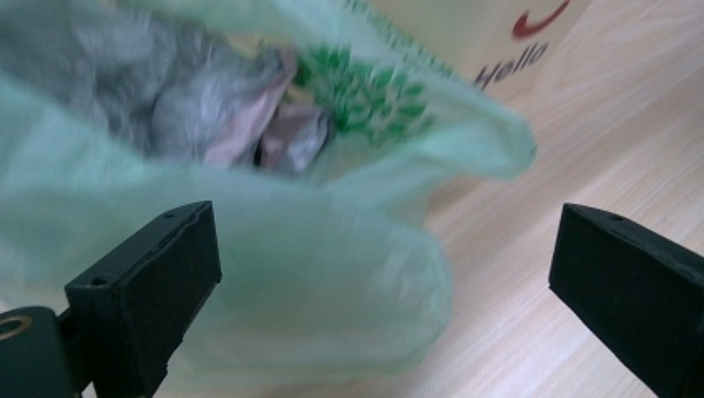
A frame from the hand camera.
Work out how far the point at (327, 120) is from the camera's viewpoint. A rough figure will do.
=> Approximately 16 cm.
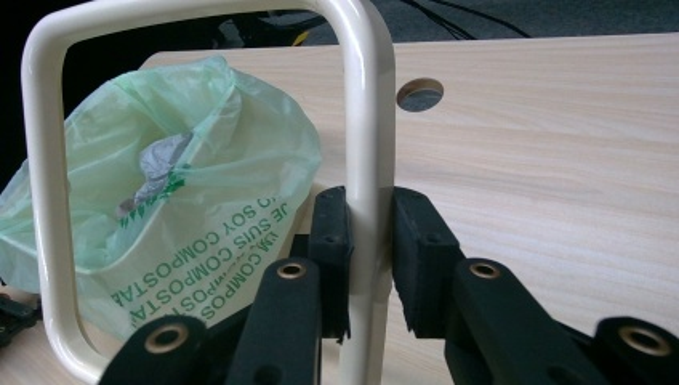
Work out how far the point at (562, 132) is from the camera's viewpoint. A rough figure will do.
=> Approximately 29 cm.
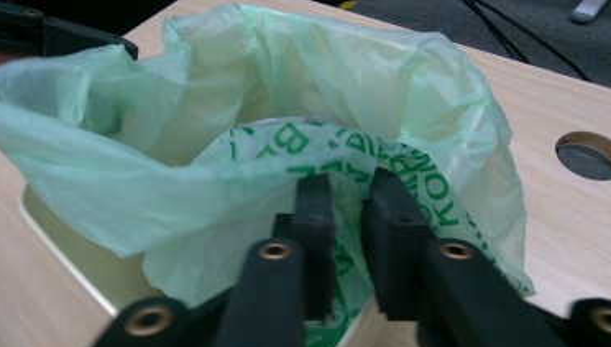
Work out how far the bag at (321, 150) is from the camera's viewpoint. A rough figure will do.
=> Approximately 10 cm.
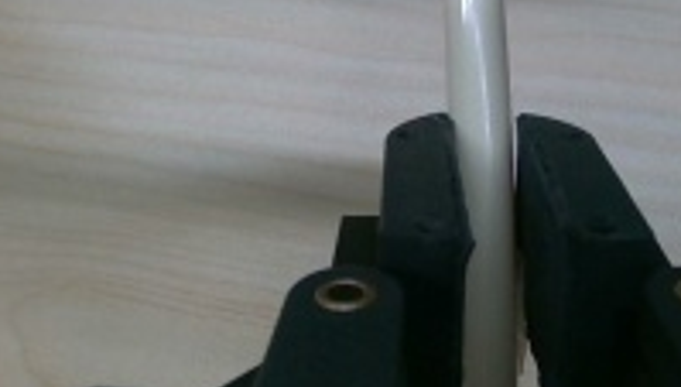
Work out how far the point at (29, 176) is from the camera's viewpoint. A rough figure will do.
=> Approximately 21 cm.
